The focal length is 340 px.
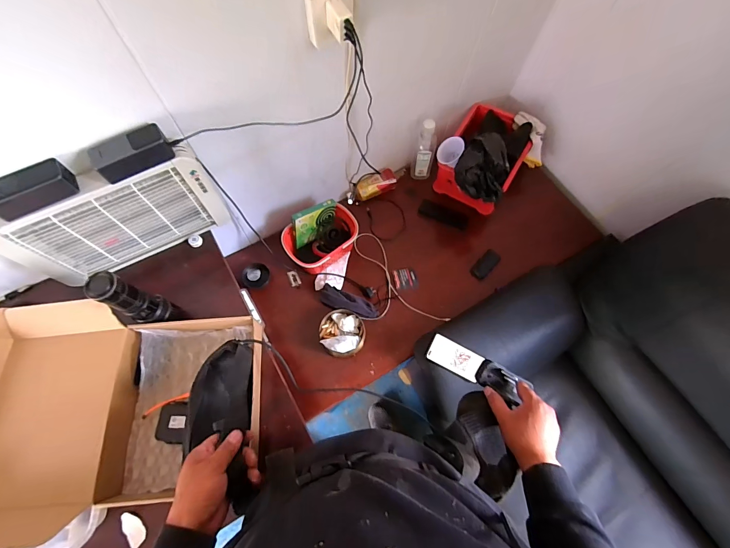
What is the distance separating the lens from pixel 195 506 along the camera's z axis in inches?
15.31

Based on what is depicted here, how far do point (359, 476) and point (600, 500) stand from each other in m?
1.06

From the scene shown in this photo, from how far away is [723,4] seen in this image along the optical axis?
2.498 ft

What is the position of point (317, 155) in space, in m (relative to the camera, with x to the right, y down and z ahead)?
(-0.135, -0.334, 0.954)

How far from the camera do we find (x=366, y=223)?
1178 millimetres

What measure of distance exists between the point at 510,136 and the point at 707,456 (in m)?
1.08

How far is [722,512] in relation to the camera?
0.96 m

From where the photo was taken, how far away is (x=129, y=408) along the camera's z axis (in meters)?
0.68

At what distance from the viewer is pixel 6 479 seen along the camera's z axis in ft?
2.09

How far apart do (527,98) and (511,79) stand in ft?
0.30

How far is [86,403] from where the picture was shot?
2.482 feet

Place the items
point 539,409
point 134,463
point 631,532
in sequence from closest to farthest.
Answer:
point 539,409 → point 134,463 → point 631,532

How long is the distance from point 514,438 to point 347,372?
54.7cm

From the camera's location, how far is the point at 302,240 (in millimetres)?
1076

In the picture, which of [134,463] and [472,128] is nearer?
[134,463]

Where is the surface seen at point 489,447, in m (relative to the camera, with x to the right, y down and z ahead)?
(0.209, 0.292, 0.568)

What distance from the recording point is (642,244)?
91.3 cm

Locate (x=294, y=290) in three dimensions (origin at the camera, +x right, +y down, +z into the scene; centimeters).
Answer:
(-23.1, 5.4, 110.3)

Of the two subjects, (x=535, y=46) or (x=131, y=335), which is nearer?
(x=131, y=335)

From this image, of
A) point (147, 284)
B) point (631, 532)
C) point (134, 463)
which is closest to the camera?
point (134, 463)

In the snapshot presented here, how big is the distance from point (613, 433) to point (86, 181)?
1.50 m

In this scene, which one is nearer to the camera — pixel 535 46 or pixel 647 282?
pixel 647 282

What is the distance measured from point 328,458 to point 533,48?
1276 millimetres
